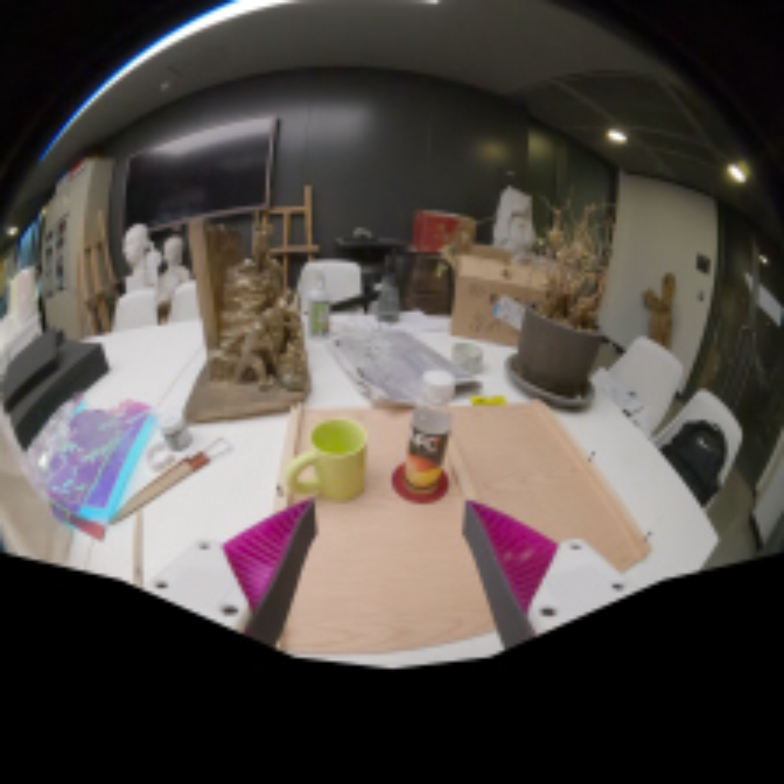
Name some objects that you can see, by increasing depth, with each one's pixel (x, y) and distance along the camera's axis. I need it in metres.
1. wooden drawing board: [383, 572], 0.330 m
2. bottle with white cap: [432, 428], 0.389 m
3. wooden-handled tool: [187, 467], 0.420 m
4. green mug: [337, 453], 0.454 m
5. red round coaster: [400, 484], 0.456 m
6. brown sculpture: [257, 362], 0.576 m
7. brown plant pot: [558, 358], 0.644 m
8. bottle with white cap: [320, 295], 0.835 m
9. cardboard box: [481, 281], 0.906 m
10. white chair: [183, 306], 1.325 m
11. white chair: [341, 278], 1.733 m
12. cardboard box: [432, 232], 1.985 m

